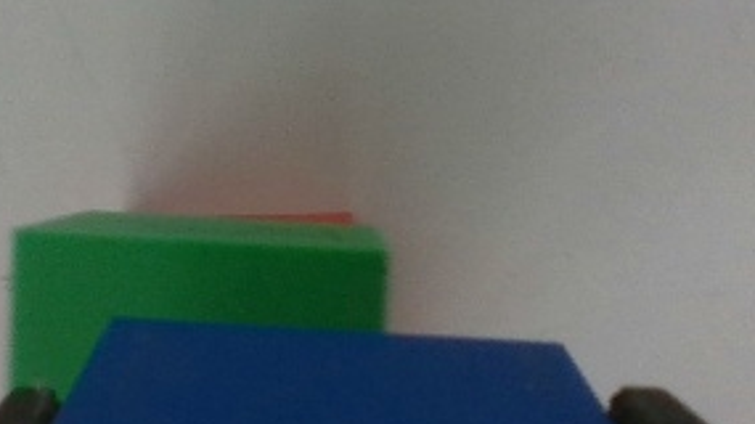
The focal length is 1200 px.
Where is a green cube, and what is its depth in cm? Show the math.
Position in the image: (112, 266)
Edges: (14, 304), (382, 304)
Apparent size = 382 − 14 = 368 px
Real size ≈ 5.6 cm
Distance = focal length × real size / apparent size = 1200 × 5.6 / 368 = 18.3 cm
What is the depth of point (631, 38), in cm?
26.2
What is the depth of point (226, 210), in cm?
26.5
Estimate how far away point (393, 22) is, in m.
0.265
